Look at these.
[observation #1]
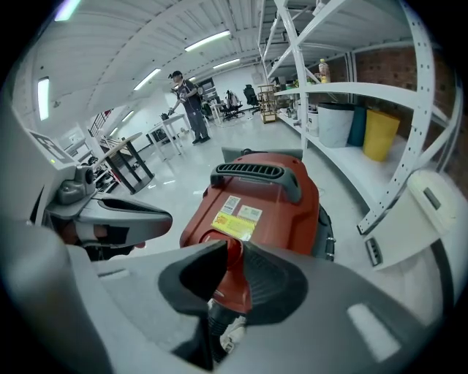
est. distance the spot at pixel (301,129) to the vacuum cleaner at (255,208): 120.8 centimeters.
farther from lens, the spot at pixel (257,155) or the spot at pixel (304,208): The spot at pixel (257,155).
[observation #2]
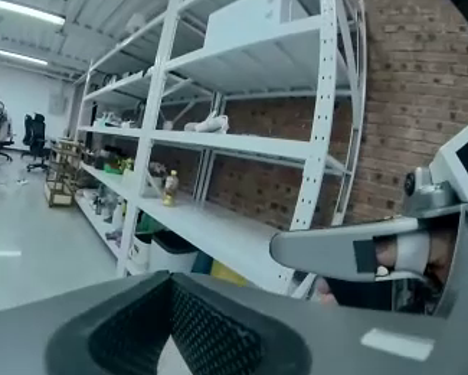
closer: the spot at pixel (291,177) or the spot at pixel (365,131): The spot at pixel (365,131).
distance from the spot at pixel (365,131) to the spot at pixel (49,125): 620.9 centimeters.
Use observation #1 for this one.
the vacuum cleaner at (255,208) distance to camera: 14.4 centimeters.
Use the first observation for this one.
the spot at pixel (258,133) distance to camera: 175.3 centimeters.
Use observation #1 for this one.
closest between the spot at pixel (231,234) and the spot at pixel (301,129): The spot at pixel (231,234).
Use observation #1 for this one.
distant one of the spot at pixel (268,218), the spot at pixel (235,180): The spot at pixel (235,180).
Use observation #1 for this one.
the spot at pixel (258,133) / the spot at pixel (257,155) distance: 177.9 centimeters.
